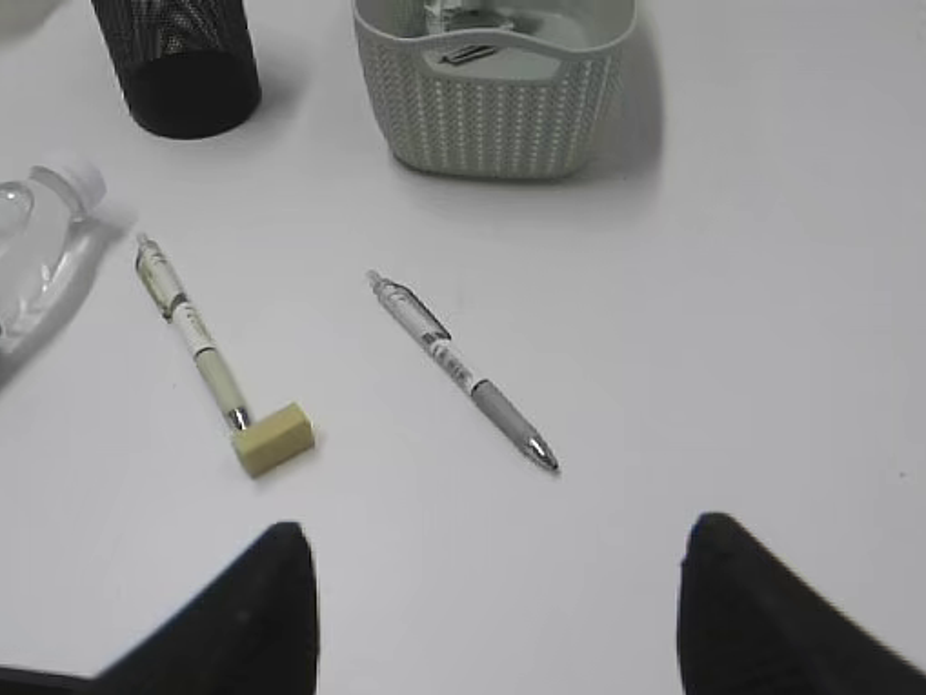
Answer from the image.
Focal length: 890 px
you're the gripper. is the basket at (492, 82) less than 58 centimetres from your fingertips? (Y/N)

Y

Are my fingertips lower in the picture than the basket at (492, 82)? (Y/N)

Y

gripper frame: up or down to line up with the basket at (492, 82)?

up

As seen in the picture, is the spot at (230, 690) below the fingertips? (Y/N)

Y

